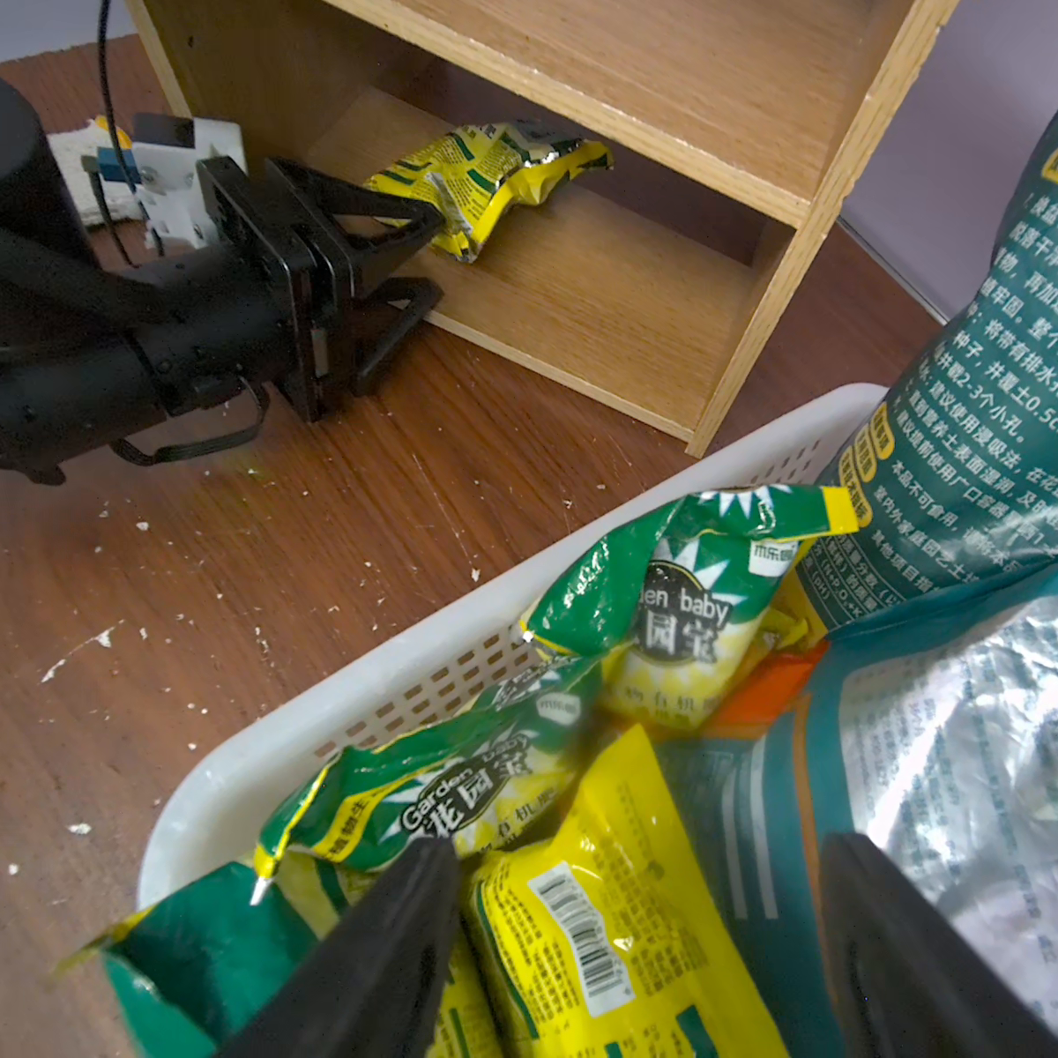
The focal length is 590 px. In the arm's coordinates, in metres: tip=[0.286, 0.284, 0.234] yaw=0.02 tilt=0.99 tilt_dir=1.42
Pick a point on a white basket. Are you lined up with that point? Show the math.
White basket: at (457, 651)
Going straight down, the gripper lands at: (522, 871)
Offset right in the image: about -0.027 m
Offset up in the image: about 0.066 m
Image right, in the arm's axes = (cos(yaw), sin(yaw)) = (cos(0.02), sin(0.02)) = (1.000, 0.020)
Image up, in the arm's axes = (-sin(yaw), cos(yaw)) = (-0.020, 1.000)
Move = offset right * image right + offset up * image up = -0.027 * (1.000, 0.020) + 0.066 * (-0.020, 1.000) = (-0.028, 0.065) m
Target = tip + move = (0.286, 0.284) + (-0.028, 0.065) = (0.258, 0.349) m
Distance to move = sqrt((-0.028)^2 + 0.065^2) = 0.071 m
Lined up (within 0.02 m)? 0.071 >= 0.02, so no
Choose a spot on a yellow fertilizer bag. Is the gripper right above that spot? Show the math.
Yellow fertilizer bag: at (615, 972)
Going straight down, the gripper lands at: (522, 871)
Offset right in the image: about 0.026 m
Offset up in the image: about -0.023 m
Image right, in the arm's axes = (cos(yaw), sin(yaw)) = (cos(0.02), sin(0.02)) = (1.000, 0.020)
Image up, in the arm's axes = (-sin(yaw), cos(yaw)) = (-0.020, 1.000)
Move = offset right * image right + offset up * image up = 0.026 * (1.000, 0.020) + (-0.023) * (-0.020, 1.000) = (0.026, -0.022) m
Target = tip + move = (0.286, 0.284) + (0.026, -0.022) = (0.312, 0.262) m
Distance to move = sqrt(0.026^2 + (-0.022)^2) = 0.034 m
Lined up (within 0.02 m)? 0.034 >= 0.02, so no
